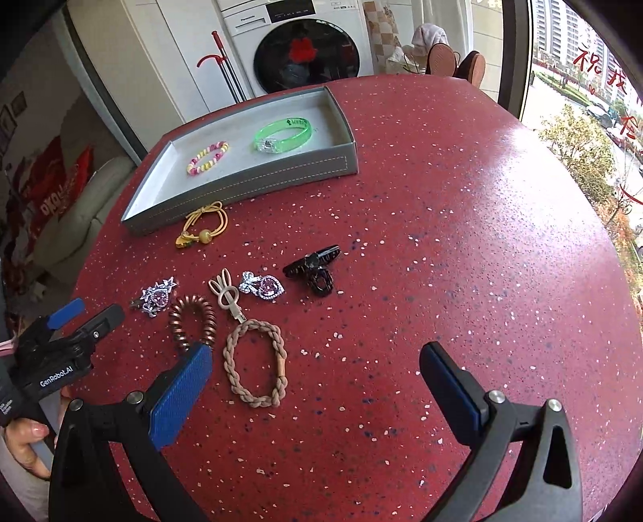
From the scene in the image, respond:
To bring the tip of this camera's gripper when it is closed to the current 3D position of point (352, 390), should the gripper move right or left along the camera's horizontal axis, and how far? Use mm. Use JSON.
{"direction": "right", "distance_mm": 22}

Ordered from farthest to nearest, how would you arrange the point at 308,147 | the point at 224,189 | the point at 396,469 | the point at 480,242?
the point at 308,147, the point at 224,189, the point at 480,242, the point at 396,469

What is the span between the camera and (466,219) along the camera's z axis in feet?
0.581

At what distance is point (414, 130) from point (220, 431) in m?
0.366

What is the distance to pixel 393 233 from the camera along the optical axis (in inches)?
7.29

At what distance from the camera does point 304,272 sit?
0.174 meters

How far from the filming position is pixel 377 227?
7.52 inches

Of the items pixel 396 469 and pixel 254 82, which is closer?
pixel 396 469

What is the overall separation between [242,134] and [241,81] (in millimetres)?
962

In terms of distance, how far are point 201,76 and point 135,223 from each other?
1153 mm

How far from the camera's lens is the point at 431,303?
15.1 centimetres

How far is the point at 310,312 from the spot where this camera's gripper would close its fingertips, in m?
0.040

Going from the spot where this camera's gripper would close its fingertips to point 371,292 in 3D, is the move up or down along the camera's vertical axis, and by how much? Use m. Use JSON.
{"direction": "up", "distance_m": 0.024}

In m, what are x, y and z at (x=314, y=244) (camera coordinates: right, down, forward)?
(0.000, -0.024, 0.196)

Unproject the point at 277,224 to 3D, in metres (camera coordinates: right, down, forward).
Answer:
(-0.033, -0.045, 0.216)

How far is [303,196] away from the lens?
22.7 cm

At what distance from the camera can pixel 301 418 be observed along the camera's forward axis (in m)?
0.133

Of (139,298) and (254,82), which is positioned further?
(254,82)

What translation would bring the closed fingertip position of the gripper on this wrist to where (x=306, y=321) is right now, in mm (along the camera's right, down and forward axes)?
(-6, -4, 36)

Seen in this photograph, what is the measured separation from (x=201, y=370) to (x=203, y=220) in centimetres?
19.2

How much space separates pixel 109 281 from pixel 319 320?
0.290 meters

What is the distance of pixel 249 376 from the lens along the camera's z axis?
0.502 ft

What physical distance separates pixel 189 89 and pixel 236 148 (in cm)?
100.8

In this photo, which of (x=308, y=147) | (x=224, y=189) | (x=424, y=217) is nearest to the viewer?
(x=424, y=217)

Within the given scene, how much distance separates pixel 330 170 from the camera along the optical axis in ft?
0.730

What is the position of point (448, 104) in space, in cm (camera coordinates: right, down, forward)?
(21.7, -27.6, 28.6)

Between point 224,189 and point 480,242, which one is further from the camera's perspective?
point 224,189
